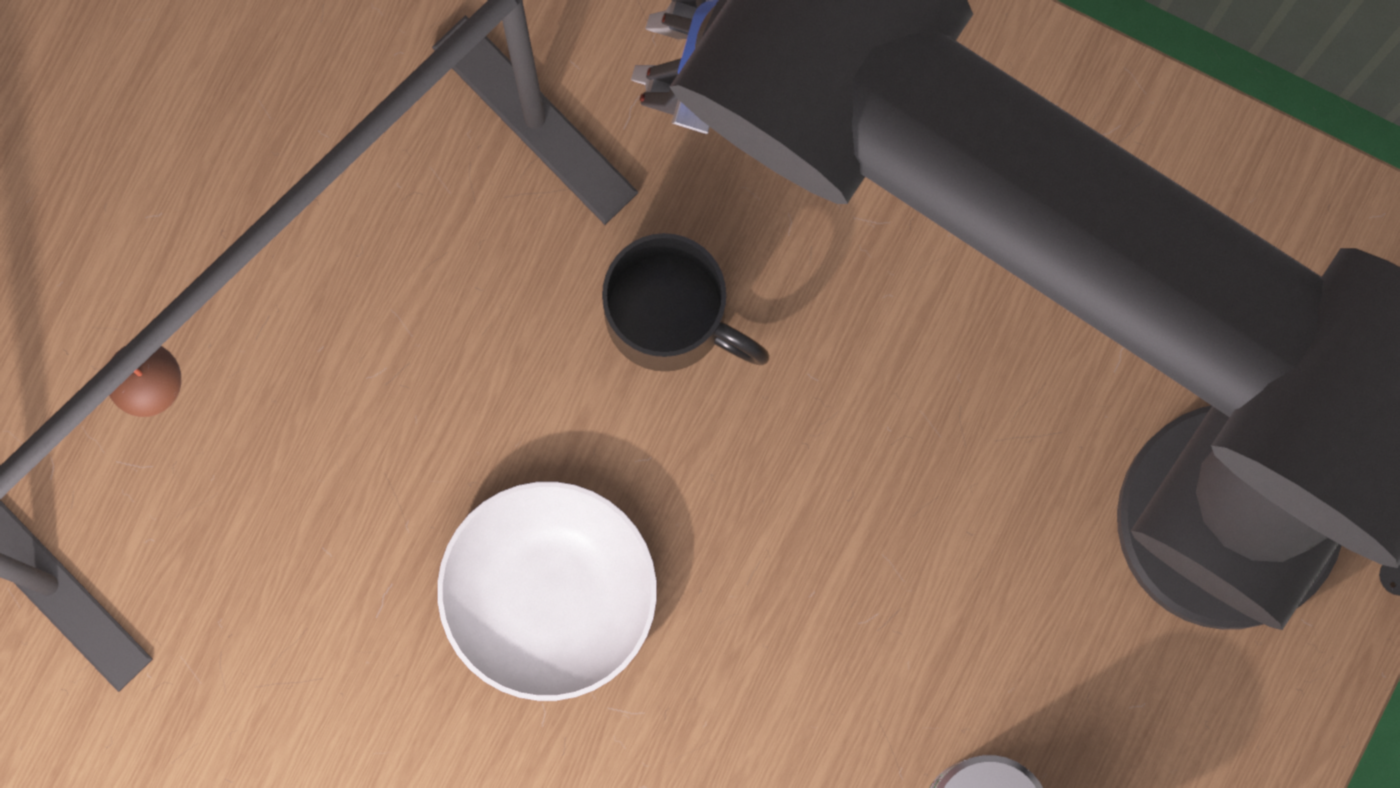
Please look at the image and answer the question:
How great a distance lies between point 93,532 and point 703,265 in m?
0.425

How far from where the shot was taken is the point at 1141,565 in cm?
299.5

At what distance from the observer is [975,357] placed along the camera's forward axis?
9.981 ft

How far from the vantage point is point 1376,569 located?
303.0cm

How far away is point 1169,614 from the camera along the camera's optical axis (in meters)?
3.027

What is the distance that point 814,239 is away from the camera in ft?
10.004

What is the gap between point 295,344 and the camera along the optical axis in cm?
304.2

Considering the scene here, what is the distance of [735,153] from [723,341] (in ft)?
0.419

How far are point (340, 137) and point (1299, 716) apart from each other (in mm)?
717

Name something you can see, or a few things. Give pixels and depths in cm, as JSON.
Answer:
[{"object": "mug", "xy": [670, 305], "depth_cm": 304.1}, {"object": "ball", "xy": [150, 386], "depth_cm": 265.1}]

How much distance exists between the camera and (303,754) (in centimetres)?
301.7

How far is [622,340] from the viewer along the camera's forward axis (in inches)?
116.15

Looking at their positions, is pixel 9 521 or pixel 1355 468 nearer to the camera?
pixel 1355 468

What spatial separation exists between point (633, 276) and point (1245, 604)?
18.24 inches

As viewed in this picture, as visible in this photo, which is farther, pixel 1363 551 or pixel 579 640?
pixel 579 640

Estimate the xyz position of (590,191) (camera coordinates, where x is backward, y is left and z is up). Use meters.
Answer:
(-3.040, 0.070, 0.130)

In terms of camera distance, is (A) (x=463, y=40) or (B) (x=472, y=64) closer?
(A) (x=463, y=40)

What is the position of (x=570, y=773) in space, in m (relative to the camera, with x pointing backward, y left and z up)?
(-3.016, 0.082, -0.241)
